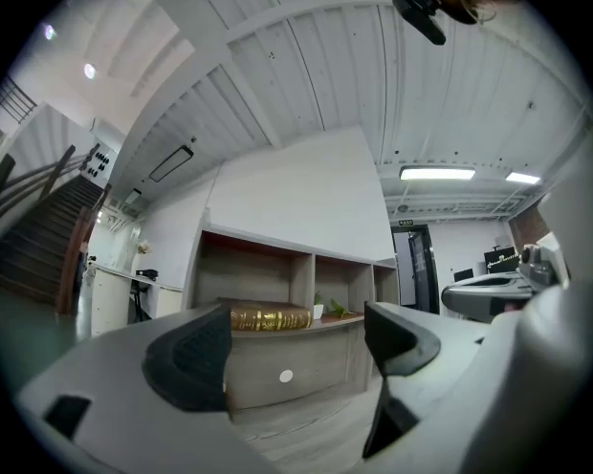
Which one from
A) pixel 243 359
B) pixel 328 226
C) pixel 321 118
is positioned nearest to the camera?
pixel 243 359

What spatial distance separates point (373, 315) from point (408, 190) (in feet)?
9.91

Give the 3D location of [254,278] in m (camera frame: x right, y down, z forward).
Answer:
(-0.133, 0.133, 0.442)

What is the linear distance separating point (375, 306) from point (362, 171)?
4.160 ft

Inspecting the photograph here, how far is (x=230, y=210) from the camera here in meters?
1.42

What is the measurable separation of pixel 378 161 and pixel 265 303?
228.8 centimetres

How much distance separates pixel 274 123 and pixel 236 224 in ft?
4.01

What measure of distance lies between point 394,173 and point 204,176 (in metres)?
2.89

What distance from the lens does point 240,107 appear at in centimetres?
118.9

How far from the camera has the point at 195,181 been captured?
79.76 inches

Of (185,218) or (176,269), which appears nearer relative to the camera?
(176,269)

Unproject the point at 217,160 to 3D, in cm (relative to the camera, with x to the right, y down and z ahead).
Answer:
(-118.8, -116.2, 186.2)

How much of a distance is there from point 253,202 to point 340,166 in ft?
2.85

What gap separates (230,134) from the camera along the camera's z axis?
1.50 meters

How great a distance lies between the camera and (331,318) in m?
0.45

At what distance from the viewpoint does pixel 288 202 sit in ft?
3.95

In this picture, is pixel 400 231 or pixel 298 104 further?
pixel 400 231

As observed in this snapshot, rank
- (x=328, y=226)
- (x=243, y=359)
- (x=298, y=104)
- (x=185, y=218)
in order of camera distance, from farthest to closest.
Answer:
(x=185, y=218) → (x=298, y=104) → (x=328, y=226) → (x=243, y=359)

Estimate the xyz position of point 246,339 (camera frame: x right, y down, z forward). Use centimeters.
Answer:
(-15.2, 31.4, 37.3)

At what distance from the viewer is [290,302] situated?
0.47 metres

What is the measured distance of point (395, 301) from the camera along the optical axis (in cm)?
63.1

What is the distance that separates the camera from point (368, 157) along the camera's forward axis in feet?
3.67

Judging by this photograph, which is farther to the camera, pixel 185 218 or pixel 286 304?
pixel 185 218
